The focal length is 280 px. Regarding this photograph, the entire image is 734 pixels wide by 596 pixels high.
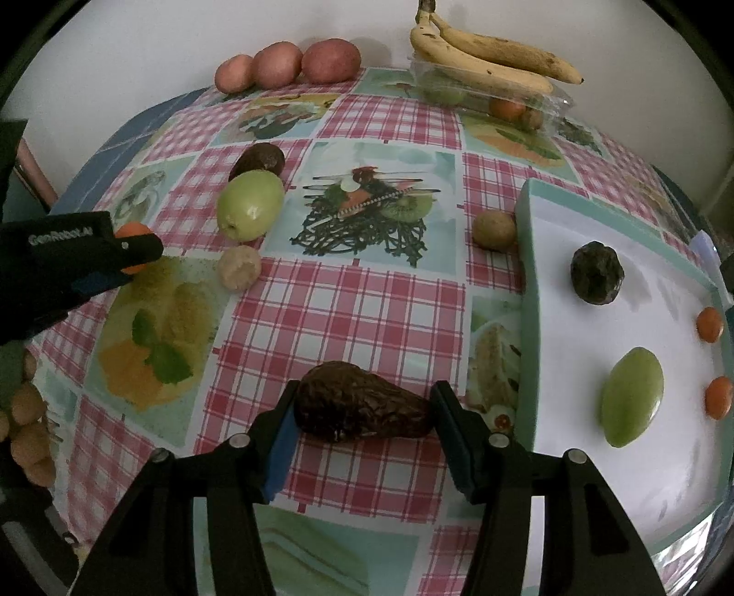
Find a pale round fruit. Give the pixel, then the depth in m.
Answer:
(238, 266), 0.134 m

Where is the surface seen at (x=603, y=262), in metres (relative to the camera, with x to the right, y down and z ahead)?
(0.135, -0.030, 0.115)

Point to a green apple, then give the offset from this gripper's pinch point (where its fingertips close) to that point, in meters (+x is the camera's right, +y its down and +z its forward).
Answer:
(250, 212), offset (-0.066, -0.094, 0.012)

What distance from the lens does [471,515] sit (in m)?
0.10

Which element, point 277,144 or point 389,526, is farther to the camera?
point 277,144

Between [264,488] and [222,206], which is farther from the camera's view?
[222,206]

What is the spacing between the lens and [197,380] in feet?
0.43

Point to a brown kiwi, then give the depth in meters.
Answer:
(495, 230), 0.142 meters

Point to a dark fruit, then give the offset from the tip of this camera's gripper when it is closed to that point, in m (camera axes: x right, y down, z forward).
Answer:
(597,273), offset (0.128, -0.060, -0.012)

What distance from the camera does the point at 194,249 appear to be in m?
0.17

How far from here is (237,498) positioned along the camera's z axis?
0.05 m

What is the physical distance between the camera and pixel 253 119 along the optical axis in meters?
0.23

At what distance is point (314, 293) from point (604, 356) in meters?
0.18

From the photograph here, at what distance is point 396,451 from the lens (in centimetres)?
11.6

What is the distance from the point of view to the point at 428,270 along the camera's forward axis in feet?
0.50

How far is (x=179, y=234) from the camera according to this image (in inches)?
6.86

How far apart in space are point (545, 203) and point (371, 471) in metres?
0.20

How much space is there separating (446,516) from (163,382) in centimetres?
16.7

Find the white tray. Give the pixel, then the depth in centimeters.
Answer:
(531, 293), 12.2 centimeters

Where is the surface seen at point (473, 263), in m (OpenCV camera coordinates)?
(0.063, -0.030, 0.155)

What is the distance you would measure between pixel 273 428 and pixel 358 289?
8.8 centimetres

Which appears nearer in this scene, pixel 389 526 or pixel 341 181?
pixel 389 526

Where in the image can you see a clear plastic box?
[495, 101]
